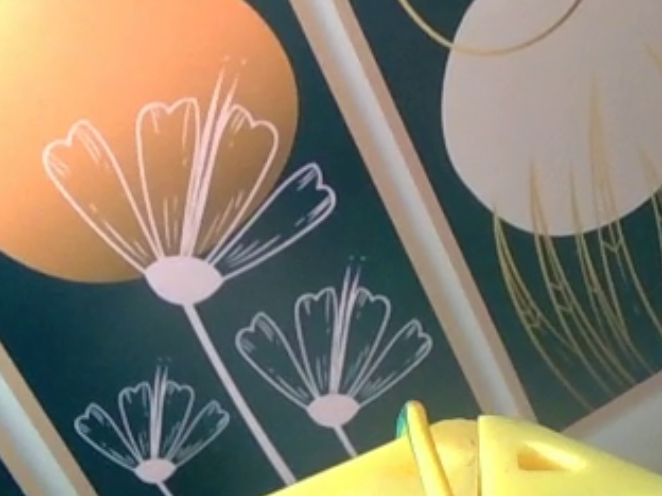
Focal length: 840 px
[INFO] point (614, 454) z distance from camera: 0.80 m.
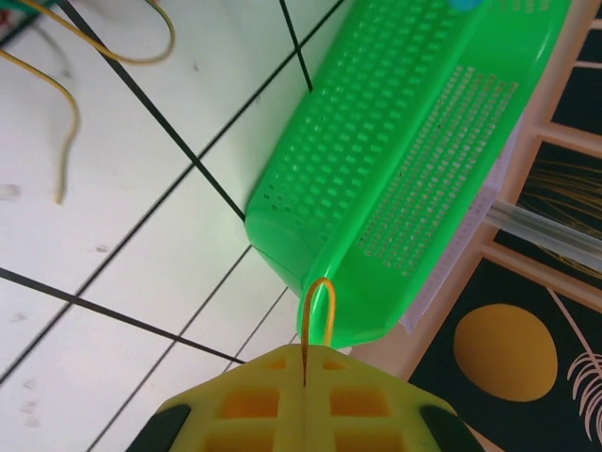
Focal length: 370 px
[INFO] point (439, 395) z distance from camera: 0.70 m.
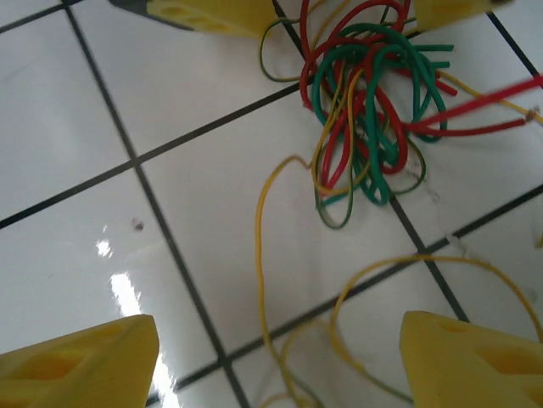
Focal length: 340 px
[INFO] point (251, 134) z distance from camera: 0.16 m.
